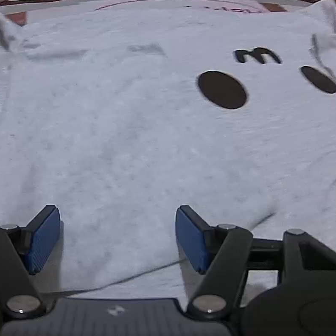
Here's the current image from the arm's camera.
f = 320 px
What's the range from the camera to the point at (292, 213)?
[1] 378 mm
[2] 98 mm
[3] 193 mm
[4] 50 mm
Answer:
3
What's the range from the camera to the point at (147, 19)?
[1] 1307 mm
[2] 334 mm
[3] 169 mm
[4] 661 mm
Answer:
2
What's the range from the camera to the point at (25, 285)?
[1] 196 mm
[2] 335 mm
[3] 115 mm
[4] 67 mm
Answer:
4
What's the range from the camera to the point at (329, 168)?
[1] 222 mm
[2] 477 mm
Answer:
1
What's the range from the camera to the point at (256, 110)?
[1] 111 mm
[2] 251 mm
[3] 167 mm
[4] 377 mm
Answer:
2
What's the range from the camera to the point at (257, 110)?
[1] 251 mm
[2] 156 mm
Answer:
1
